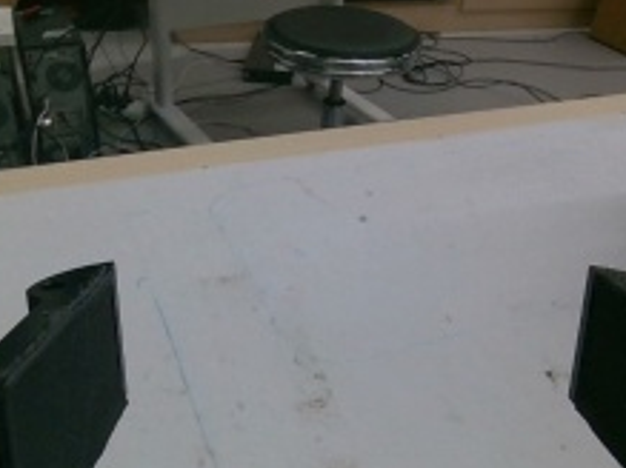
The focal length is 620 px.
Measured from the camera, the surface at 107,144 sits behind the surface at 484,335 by 1510 mm.
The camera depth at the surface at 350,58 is 1168 mm.
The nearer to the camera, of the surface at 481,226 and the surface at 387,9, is the surface at 481,226.
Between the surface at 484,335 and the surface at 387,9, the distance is 2716 mm.
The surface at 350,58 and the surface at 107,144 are 957 mm apart.
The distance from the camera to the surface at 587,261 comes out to 391 mm.
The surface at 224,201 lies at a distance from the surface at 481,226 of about 172 mm.
